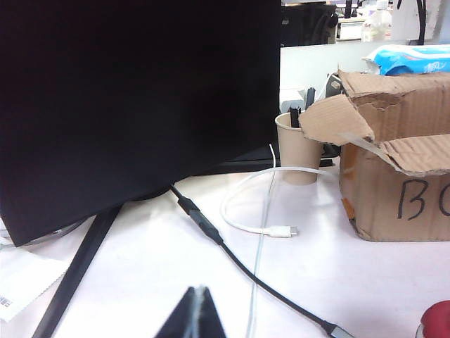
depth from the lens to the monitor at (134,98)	33.6 centimeters
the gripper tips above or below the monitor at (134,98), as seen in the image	below
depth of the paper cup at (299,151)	45.2 centimeters
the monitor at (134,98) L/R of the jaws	left
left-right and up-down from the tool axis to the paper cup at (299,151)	10.3 centimeters right / 11.7 centimeters down
